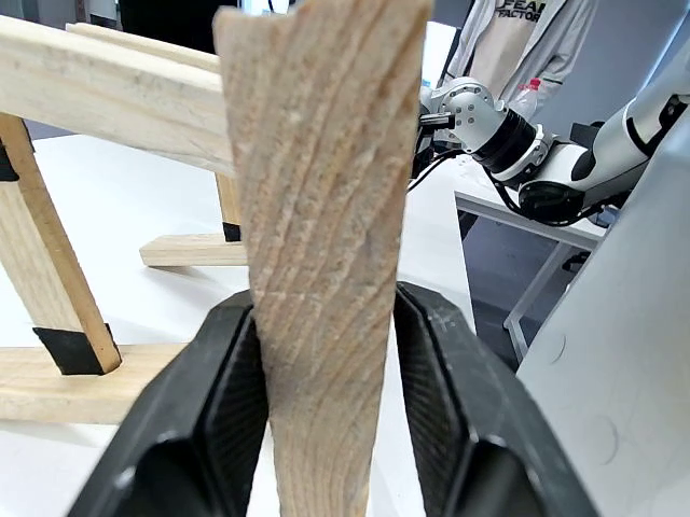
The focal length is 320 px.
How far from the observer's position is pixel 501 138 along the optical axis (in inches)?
15.25

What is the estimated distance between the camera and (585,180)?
0.351 meters

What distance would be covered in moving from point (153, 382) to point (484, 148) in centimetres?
42.6

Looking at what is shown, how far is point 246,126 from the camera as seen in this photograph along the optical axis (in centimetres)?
6.3

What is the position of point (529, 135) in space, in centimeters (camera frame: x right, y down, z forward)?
(22.1, -16.7, 38.9)

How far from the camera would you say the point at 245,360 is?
0.069 m

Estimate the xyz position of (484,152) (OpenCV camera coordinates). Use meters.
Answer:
(0.170, -0.149, 0.395)

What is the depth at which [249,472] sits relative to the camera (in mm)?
72

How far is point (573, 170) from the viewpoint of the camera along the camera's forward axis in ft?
1.187

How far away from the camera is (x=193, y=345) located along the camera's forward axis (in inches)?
2.55

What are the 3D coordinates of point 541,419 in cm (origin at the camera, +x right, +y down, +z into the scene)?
(3.7, 2.7, 6.1)

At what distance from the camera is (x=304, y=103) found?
6.0 cm

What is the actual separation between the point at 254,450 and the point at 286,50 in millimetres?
80

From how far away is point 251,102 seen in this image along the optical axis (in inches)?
2.39
